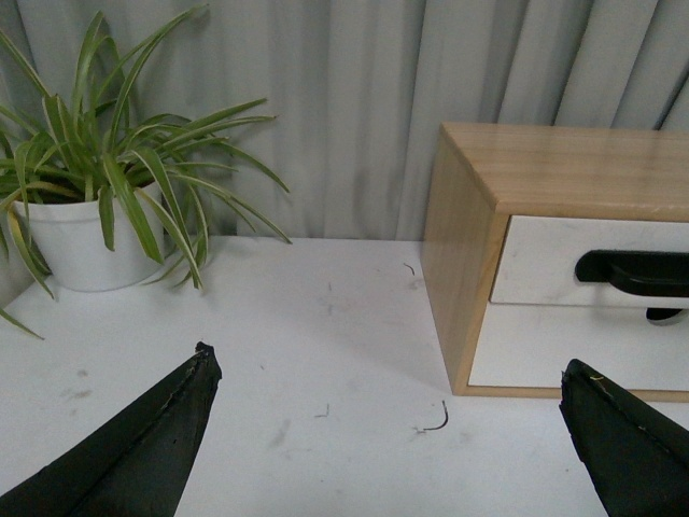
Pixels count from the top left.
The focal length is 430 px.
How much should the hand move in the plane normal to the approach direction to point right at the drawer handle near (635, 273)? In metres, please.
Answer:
0.216 to the right, 0.101 down
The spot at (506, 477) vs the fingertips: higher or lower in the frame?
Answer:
lower
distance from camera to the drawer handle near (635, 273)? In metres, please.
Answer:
0.329
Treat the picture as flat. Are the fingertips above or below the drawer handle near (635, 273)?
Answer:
below
